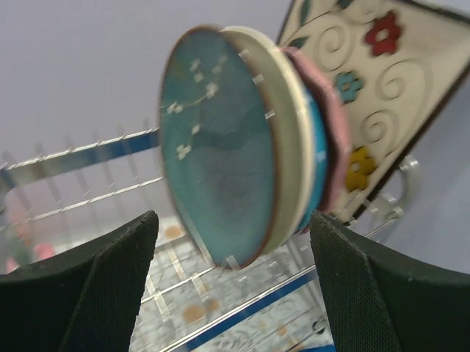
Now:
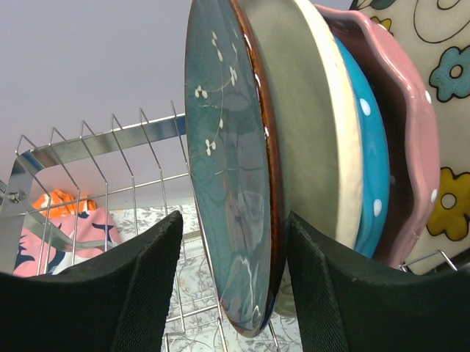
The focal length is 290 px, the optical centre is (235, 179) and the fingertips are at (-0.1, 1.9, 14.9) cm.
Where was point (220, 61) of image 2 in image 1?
[197, 82]
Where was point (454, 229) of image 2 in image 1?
[361, 183]
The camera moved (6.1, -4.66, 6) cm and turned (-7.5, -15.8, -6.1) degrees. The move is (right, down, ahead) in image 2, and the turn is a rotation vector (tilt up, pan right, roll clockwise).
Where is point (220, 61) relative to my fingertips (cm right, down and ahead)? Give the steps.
In image 1: (197, 82)
Lens distortion: small
Corrected for the turn = (197, 82) rotated by (7.5, 15.8, 6.1) degrees = (291, 37)
Shift in x = 291 − 220 = 71 px
Pixels from centre = 291 − 235 = 56 px
Depth = (focal length × move right − pixels from centre × move ahead) / shift = (290 × 6.1 − 56 × 6) / 71 = (1769 − 336) / 71 = 1433 / 71 = 20.2 cm
Right of the camera = (x − centre x) × depth / focal length = (220 − 235) × 20.2 / 290 = -1.0 cm
Down from the camera = (y − centre y) × depth / focal length = (61 − 179) × 20.2 / 290 = -8.2 cm
From the fingertips = (right, down, depth) − fingertips = (-1.0, -8.2, 20.2) − (-0.1, 1.9, 14.9) = (-0.9, -10.1, 5.3) cm
Between the fingers? no
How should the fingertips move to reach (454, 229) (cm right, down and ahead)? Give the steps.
In image 1: (361, 183)
Lens distortion: small
Corrected for the turn = (361, 183) rotated by (7.5, 15.8, 6.1) degrees = (474, 163)
Shift in y = 163 − 229 = -66 px
Pixels from centre = 163 − 179 = -16 px
Depth = (focal length × move down − pixels from centre × move ahead) / shift = (290 × (-4.66) − (-16) × 6) / (-66) = (-1351.4 − (-96)) / (-66) = -1255.4 / (-66) = 19.0 cm
Right of the camera ≈ 14.7 cm
Down from the camera ≈ 3.3 cm
From the fingertips = (right, down, depth) − fingertips = (14.7, 3.3, 19.0) − (-0.1, 1.9, 14.9) = (14.8, 1.4, 4.1) cm
Between the fingers? no
